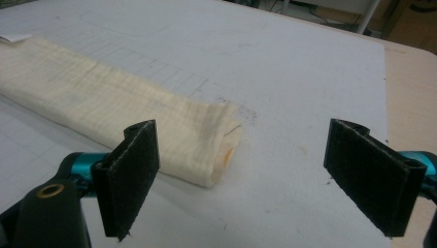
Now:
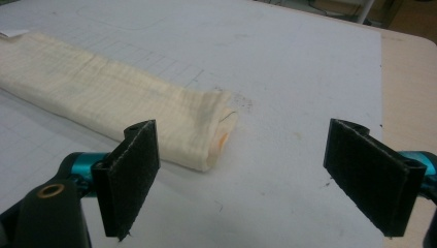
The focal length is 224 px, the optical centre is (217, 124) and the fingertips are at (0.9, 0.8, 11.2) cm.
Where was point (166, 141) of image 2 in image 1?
[170, 155]
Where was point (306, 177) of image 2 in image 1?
[311, 193]
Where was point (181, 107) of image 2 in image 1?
[185, 119]
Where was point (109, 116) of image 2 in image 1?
[112, 127]
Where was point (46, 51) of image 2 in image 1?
[49, 57]
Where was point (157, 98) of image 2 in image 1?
[160, 109]
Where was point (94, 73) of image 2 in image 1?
[97, 82]
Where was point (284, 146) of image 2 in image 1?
[289, 161]
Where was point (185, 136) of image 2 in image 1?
[189, 150]
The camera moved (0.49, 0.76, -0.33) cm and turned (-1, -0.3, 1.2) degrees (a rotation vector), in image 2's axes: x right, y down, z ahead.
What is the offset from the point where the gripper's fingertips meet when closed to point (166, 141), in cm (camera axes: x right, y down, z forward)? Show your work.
In image 1: (170, 155)
Lens distortion: small
Without the rotation = (170, 155) rotated by (1, 0.3, -1.2) degrees = (172, 152)
Shift in y = 152 − 141 = 11 px
Pixels from centre = 152 − 124 = 28 px
Depth = (focal length × move down − pixels from centre × move ahead) / shift = (224 × 0.76 − 28 × (-0.33)) / 11 = (170.24 − (-9.24)) / 11 = 179.48 / 11 = 16.3 cm
Right of the camera = (x − centre x) × depth / focal length = (166 − 217) × 16.3 / 224 = -3.7 cm
Down from the camera = (y − centre y) × depth / focal length = (141 − 124) × 16.3 / 224 = 1.2 cm
Offset = (right, down, depth) − fingertips = (-3.7, 1.2, 16.3) − (0.9, 0.8, 11.2) = (-4.6, 0.4, 5.1) cm
Between the fingers? no
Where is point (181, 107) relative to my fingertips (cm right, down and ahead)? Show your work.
In image 1: (185, 119)
Lens distortion: small
Without the rotation = (185, 119) rotated by (1, 0.3, -1.2) degrees = (186, 116)
Shift in y = 116 − 107 = 9 px, too small to triangulate
Depth by eye ≈ 19.6 cm
Right of the camera = (x − centre x) × depth / focal length = (181 − 217) × 19.6 / 224 = -3.1 cm
Down from the camera = (y − centre y) × depth / focal length = (107 − 124) × 19.6 / 224 = -1.5 cm
Offset = (right, down, depth) − fingertips = (-3.1, -1.5, 19.6) − (0.9, 0.8, 11.2) = (-4.0, -2.3, 8.4) cm
Between the fingers? no
